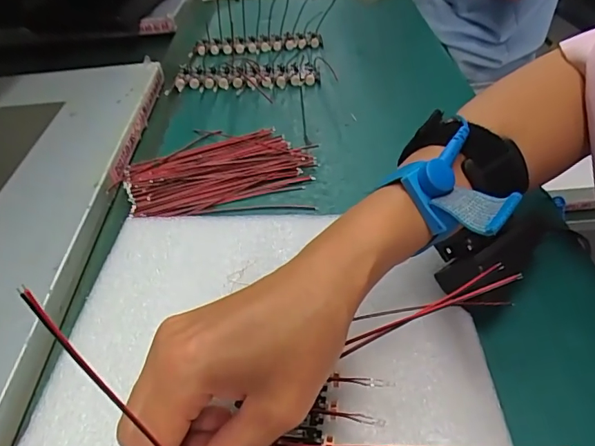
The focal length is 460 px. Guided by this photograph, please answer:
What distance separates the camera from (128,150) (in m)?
0.408

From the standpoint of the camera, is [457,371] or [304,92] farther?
[304,92]

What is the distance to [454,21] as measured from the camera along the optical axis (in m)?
1.026

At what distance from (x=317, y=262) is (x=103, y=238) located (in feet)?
0.687

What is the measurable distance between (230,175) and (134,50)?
42.6cm

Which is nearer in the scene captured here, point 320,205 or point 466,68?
point 320,205

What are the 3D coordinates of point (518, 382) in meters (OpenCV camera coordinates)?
(0.107, 0.077, 0.225)

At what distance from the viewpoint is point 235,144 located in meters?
0.410

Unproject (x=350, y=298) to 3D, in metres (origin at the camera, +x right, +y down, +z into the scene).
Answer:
(0.021, 0.030, 0.186)

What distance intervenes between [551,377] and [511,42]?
0.973 meters

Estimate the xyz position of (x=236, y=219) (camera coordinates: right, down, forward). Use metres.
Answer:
(-0.042, -0.002, 0.323)

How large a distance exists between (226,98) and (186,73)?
0.234 ft

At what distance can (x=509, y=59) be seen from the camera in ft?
3.371

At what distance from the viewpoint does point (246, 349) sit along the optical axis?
0.538 ft

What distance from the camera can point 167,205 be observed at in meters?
0.354

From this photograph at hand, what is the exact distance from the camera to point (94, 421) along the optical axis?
0.713 ft

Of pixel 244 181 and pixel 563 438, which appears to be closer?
pixel 563 438

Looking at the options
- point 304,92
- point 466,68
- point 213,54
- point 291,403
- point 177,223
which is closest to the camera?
point 291,403

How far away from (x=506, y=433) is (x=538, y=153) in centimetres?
13.8

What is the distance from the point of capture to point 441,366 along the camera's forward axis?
230 millimetres

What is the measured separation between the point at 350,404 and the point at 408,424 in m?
0.027

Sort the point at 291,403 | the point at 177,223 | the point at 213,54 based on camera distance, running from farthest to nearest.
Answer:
1. the point at 213,54
2. the point at 177,223
3. the point at 291,403

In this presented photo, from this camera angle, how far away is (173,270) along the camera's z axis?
29.1 centimetres
